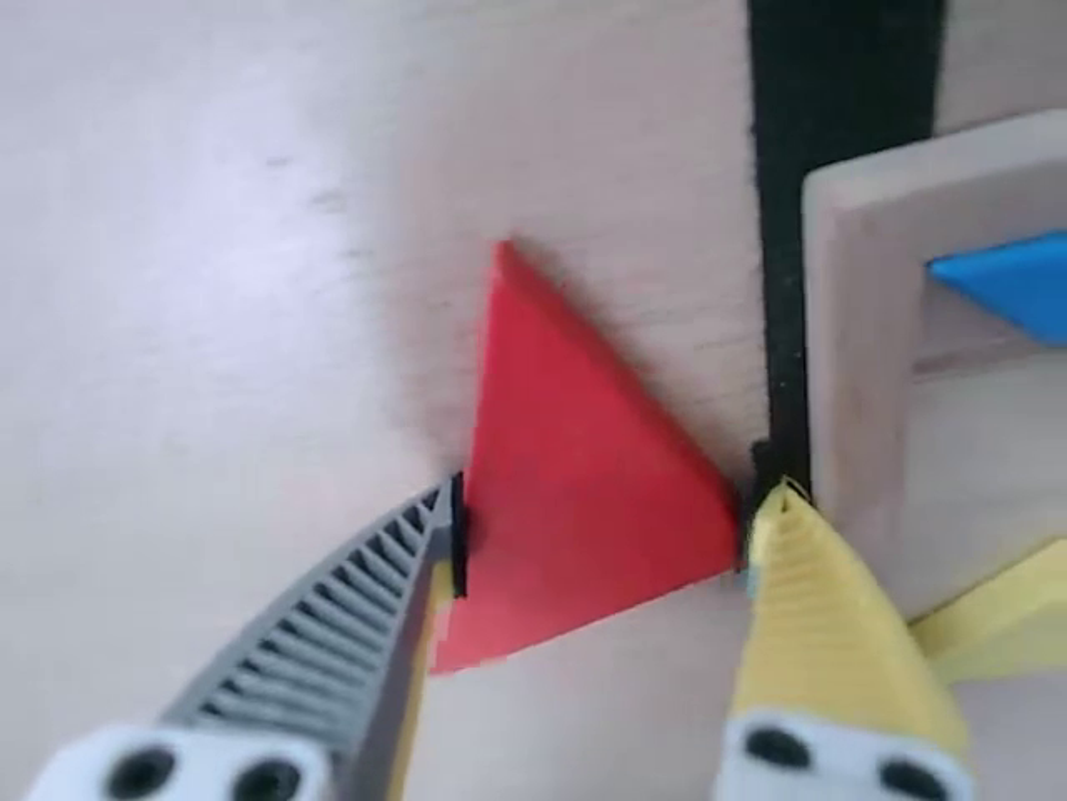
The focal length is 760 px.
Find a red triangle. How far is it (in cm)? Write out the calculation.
Location: (567, 469)
Endpoints: (470, 457), (738, 497)
Apparent size = √((738 - 470)² + (497 - 457)²) = 271 px
Real size ≈ 4.3 cm
Distance from the camera = focal length × real size / apparent size = 760 × 4.3 / 271 = 12.1 cm
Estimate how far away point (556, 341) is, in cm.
9.6
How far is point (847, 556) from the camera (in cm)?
10.2
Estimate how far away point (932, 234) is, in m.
0.08
